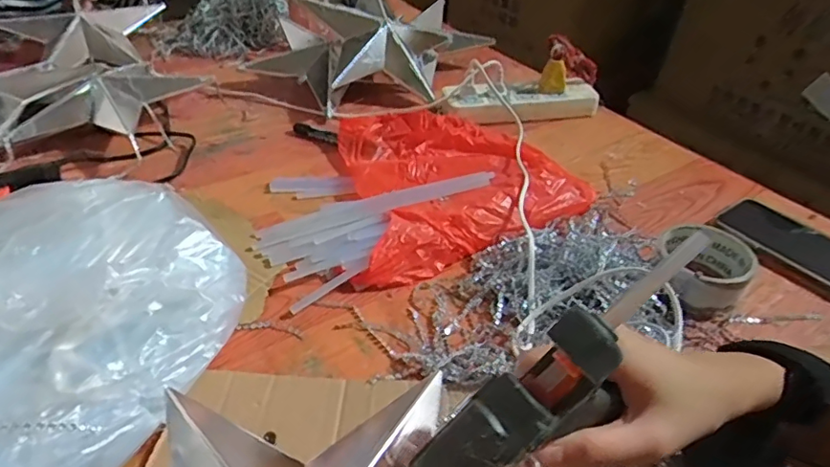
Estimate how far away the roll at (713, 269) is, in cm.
49.9
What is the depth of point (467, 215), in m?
0.62
